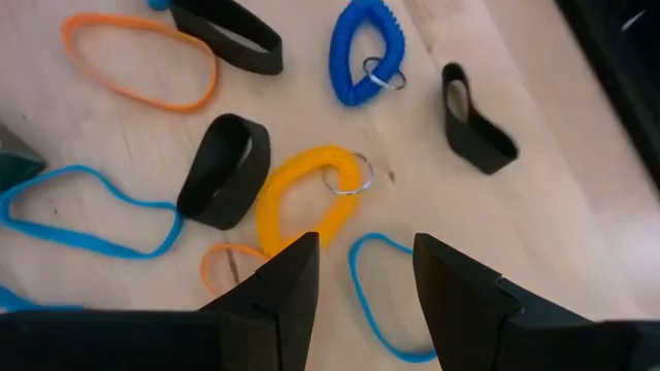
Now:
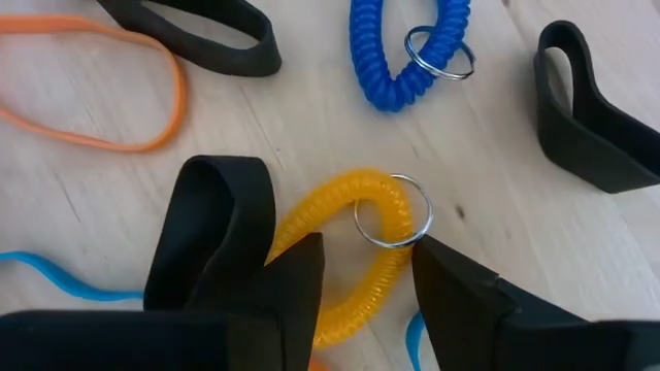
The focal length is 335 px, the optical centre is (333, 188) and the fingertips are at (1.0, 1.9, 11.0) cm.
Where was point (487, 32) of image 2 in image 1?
[414, 65]
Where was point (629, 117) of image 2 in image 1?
[500, 128]
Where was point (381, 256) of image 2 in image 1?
[338, 200]
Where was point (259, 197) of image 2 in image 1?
[261, 147]
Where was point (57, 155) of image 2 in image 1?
[121, 107]
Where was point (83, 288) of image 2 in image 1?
[125, 196]
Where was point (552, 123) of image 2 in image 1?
[453, 127]
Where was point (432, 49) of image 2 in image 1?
[380, 70]
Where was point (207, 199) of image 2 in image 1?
[226, 145]
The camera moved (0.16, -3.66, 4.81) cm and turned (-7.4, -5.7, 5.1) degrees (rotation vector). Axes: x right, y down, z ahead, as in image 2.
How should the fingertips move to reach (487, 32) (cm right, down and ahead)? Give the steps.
Match in image 1: (414, 65)
Lens distortion: small
With the camera's turn undone = (414, 65) rotated by (7.4, 5.7, -5.1) degrees = (442, 0)
Shift in x = 442 - 487 = -45 px
Pixels from centre = 442 - 333 = 109 px
Depth = (focal length × move right - pixels from centre × move ahead) / shift = (335 × 0.16 - 109 × 4.81) / (-45) = (53.6 - 524.29) / (-45) = -470.69 / (-45) = 10.5 cm
Right of the camera = (x - centre x) × depth / focal length = (487 - 333) × 10.5 / 335 = 4.8 cm
Down from the camera = (y - centre y) × depth / focal length = (32 - 188) × 10.5 / 335 = -4.9 cm
From the fingertips = (right, down, depth) - fingertips = (4.8, -4.9, 10.5) - (1.0, 1.9, 11.0) = (3.8, -6.8, -0.5) cm
Is that point where the fingertips would close? no
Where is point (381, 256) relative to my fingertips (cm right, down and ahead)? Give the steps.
Match in image 1: (338, 200)
Lens distortion: small
With the camera's turn undone = (338, 200) rotated by (7.4, 5.7, -5.1) degrees = (371, 155)
Shift in y = 155 - 256 = -101 px
Pixels from centre = 155 - 188 = -33 px
Depth = (focal length × move down - pixels from centre × move ahead) / shift = (335 × (-3.66) - (-33) × 4.81) / (-101) = (-1226.1 - (-158.73)) / (-101) = -1067.37 / (-101) = 10.6 cm
Right of the camera = (x - centre x) × depth / focal length = (381 - 333) × 10.6 / 335 = 1.5 cm
Down from the camera = (y - centre y) × depth / focal length = (256 - 188) × 10.6 / 335 = 2.2 cm
From the fingertips = (right, down, depth) - fingertips = (1.5, 2.2, 10.6) - (1.0, 1.9, 11.0) = (0.5, 0.3, -0.4) cm
Is that point where the fingertips would close? yes
